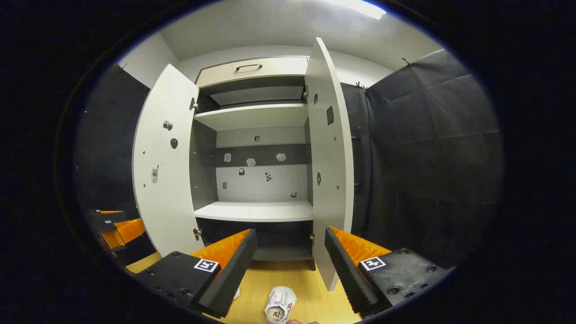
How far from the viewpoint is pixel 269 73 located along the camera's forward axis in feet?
1.606

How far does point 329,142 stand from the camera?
0.954 ft

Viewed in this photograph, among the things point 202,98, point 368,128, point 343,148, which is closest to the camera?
point 343,148

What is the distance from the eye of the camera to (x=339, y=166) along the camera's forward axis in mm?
242

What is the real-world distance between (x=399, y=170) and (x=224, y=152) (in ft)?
3.626

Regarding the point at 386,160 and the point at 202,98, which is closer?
the point at 202,98

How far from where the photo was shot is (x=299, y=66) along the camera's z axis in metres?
0.499

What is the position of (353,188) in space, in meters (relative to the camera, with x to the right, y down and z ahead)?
(0.102, 0.042, 0.212)

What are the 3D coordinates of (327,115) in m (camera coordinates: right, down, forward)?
(0.083, -0.122, 0.283)

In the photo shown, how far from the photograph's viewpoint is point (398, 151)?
76.7 centimetres

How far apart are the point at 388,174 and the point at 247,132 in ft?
3.219

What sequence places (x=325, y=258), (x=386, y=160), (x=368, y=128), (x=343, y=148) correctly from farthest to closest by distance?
(x=368, y=128)
(x=386, y=160)
(x=325, y=258)
(x=343, y=148)

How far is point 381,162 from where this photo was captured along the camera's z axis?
3.019 ft

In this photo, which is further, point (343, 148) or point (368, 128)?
point (368, 128)

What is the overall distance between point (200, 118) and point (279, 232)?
730 millimetres

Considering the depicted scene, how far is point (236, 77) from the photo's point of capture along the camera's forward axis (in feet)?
1.574

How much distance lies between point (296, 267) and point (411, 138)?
1040mm

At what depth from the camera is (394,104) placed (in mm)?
764

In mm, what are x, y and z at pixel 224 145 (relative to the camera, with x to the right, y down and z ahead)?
(-361, -131, 743)

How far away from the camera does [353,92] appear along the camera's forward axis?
1.064m

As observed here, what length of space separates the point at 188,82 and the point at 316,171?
62.9 cm

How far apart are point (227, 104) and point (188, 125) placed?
369mm
